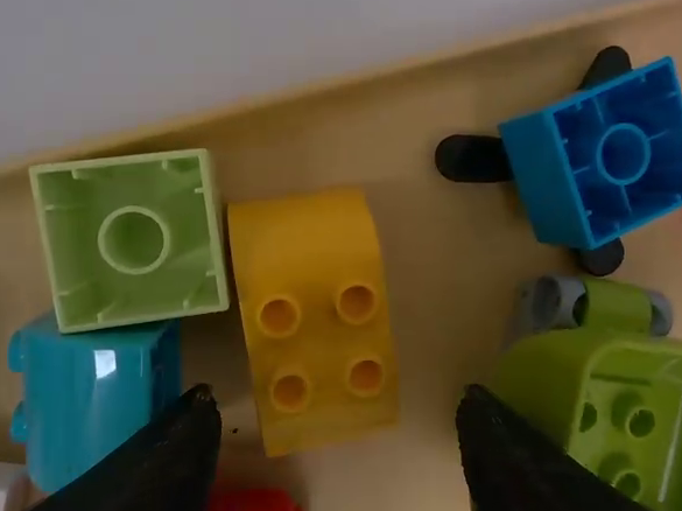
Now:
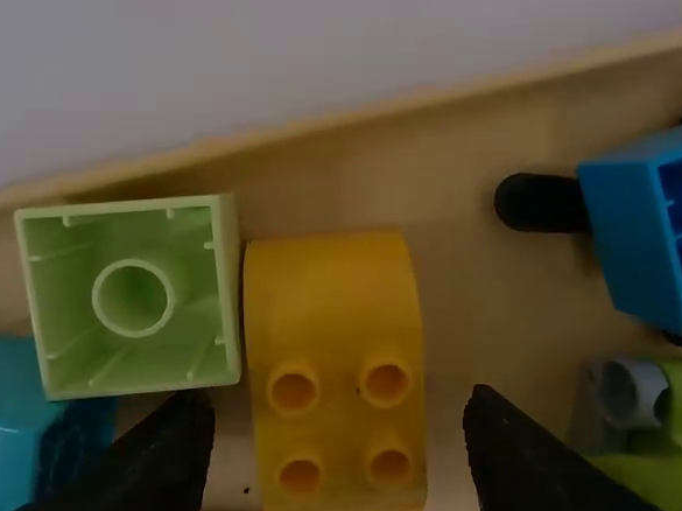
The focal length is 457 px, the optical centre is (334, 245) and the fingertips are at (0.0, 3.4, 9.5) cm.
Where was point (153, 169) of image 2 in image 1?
[146, 132]
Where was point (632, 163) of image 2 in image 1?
[535, 114]
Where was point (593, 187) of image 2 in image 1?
[511, 140]
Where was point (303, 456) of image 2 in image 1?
[291, 371]
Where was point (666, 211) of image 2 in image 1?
[563, 148]
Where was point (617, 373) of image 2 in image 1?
[547, 287]
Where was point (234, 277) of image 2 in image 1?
[220, 223]
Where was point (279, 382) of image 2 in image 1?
[265, 308]
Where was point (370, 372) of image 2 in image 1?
[343, 293]
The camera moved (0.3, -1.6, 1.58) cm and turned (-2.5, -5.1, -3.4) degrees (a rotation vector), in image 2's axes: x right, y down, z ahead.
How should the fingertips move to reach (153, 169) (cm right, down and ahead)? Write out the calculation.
Same point in image 1: (146, 132)
Lens distortion: small
With the camera's turn undone = (146, 132) rotated by (2.5, 5.1, 3.4) degrees = (197, 105)
Disparity in y = 105 - 169 = -64 px
Pixels from centre = 105 - 245 = -140 px
Depth = (focal length * move down - pixels from centre * move ahead) / disparity = (457 * (-1.6) - (-140) * 1.58) / (-64) = (-731.2 - (-221.2)) / (-64) = -510 / (-64) = 8.0 cm
Right of the camera = (x - centre x) * depth / focal length = (153 - 334) * 8.0 / 457 = -3.2 cm
Down from the camera = (y - centre y) * depth / focal length = (169 - 245) * 8.0 / 457 = -1.3 cm
Offset = (right, down, depth) - fingertips = (-3.2, -1.3, 8.0) - (0.0, 3.4, 9.5) = (-3.2, -4.7, -1.5) cm
Is that point where the fingertips would close? no
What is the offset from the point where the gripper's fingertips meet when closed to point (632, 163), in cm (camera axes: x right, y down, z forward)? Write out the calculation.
Same point in image 1: (535, 114)
Lens distortion: small
With the camera's turn undone = (535, 114) rotated by (2.5, 5.1, 3.4) degrees = (597, 100)
Disparity in y = 100 - 163 = -63 px
Pixels from centre = 100 - 245 = -145 px
Depth = (focal length * move down - pixels from centre * move ahead) / disparity = (457 * (-1.6) - (-145) * 1.58) / (-63) = (-731.2 - (-229.1)) / (-63) = -502.1 / (-63) = 8.0 cm
Right of the camera = (x - centre x) * depth / focal length = (632 - 334) * 8.0 / 457 = 5.2 cm
Down from the camera = (y - centre y) * depth / focal length = (163 - 245) * 8.0 / 457 = -1.4 cm
Offset = (right, down, depth) - fingertips = (5.2, -1.4, 8.0) - (0.0, 3.4, 9.5) = (5.2, -4.8, -1.5) cm
Is that point where the fingertips would close? no
